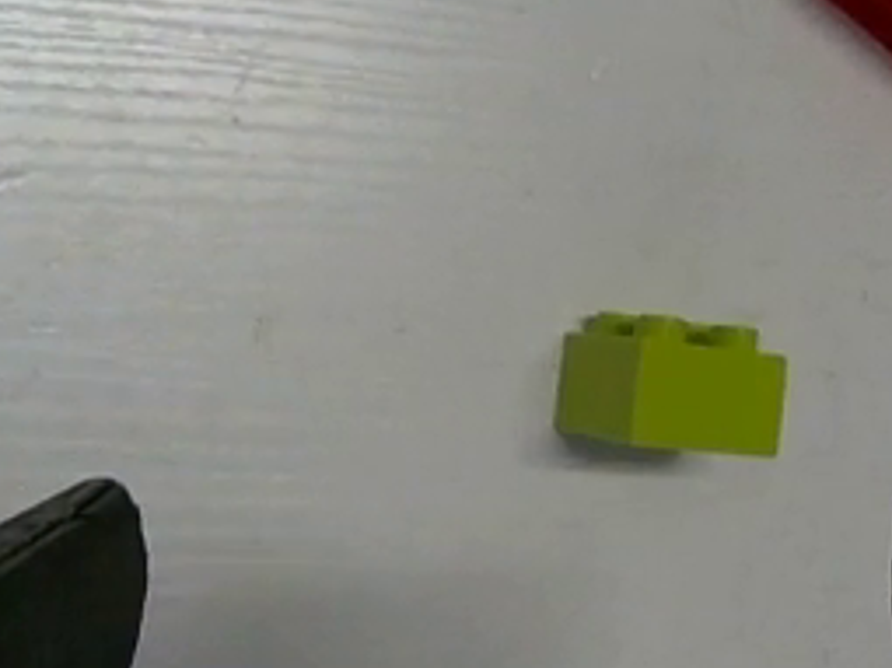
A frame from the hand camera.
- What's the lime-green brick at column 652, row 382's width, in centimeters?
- 2.4 cm
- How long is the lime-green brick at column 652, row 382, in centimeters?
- 4.3 cm
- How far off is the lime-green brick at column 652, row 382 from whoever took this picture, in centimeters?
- 24.4 cm
